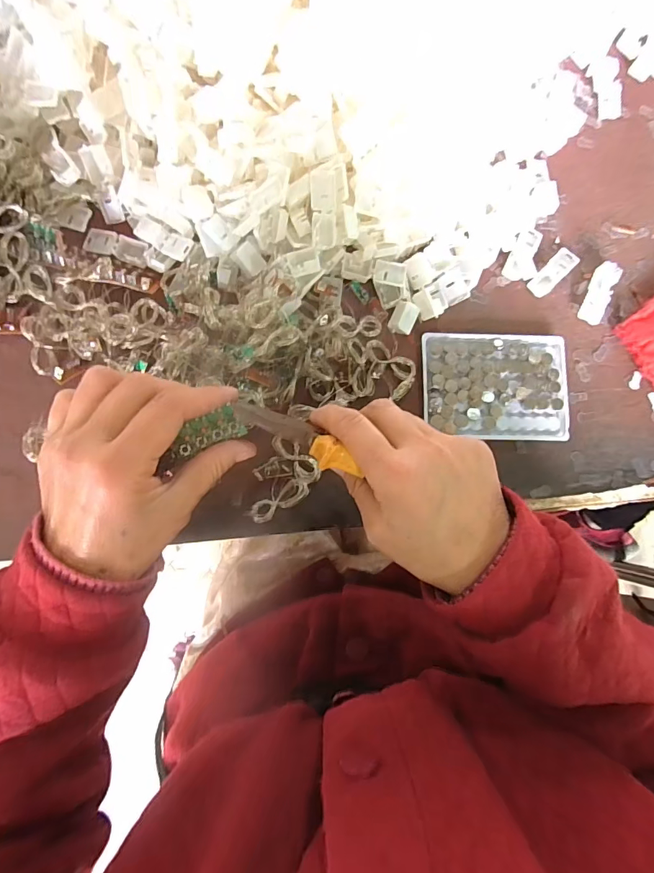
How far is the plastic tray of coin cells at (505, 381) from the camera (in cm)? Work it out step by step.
Edges: (422, 387), (568, 387)
Actual span ~ 12.9 cm
Span in pixels = 568 - 422 = 146 px
Focal length ~ 430 px
Distance = focal length * actual span / span in pixels = 430 * 12.9 / 146 = 38.0 cm
